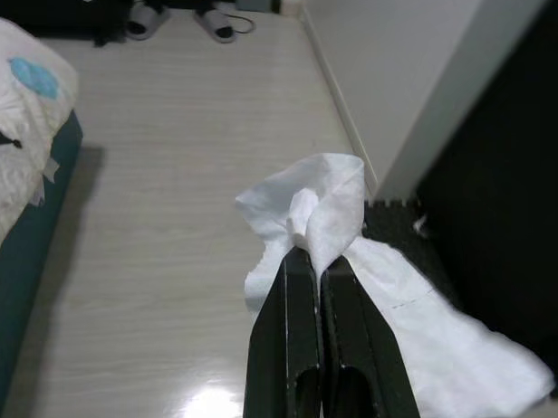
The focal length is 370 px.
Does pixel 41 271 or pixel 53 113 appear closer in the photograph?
pixel 53 113

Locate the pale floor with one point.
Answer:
(171,175)

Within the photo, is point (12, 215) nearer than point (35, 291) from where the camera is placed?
Yes

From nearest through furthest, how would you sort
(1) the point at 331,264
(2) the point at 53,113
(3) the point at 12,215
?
(1) the point at 331,264
(3) the point at 12,215
(2) the point at 53,113

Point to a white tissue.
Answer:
[320, 206]

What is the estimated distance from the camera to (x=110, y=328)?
0.842 metres

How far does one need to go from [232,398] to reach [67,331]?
15.98 inches

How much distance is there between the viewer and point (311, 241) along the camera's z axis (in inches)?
3.62

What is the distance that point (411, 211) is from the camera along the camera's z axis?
1077mm

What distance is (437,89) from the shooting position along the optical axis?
812mm

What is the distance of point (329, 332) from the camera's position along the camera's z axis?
0.072m

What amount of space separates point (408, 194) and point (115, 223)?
2.733 ft

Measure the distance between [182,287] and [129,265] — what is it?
0.150 metres

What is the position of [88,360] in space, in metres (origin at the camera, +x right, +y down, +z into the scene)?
(-0.421, 0.335, 0.813)

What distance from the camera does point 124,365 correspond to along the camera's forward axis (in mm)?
808

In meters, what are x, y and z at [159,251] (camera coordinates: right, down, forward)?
(-0.304, 0.110, 0.943)

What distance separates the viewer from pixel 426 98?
834mm

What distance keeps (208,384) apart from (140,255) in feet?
1.175

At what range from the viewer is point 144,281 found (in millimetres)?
897
